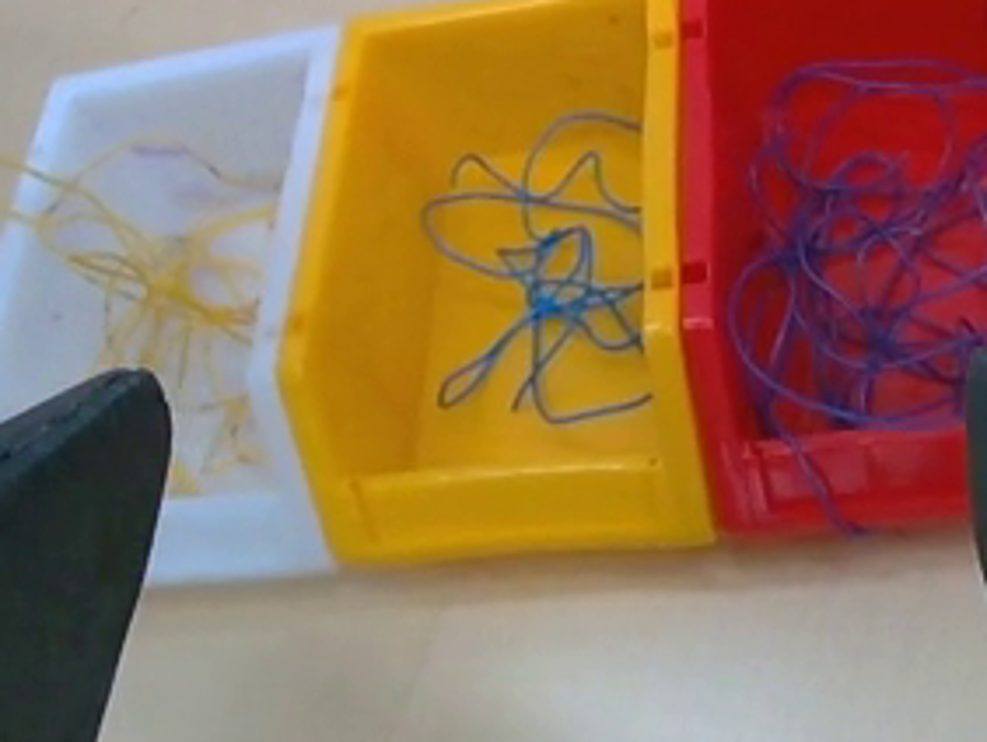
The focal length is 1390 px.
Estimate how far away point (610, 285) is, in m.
0.474
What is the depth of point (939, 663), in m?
0.382
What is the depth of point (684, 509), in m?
0.389
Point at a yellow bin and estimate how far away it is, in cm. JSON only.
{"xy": [418, 477], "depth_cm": 40.9}
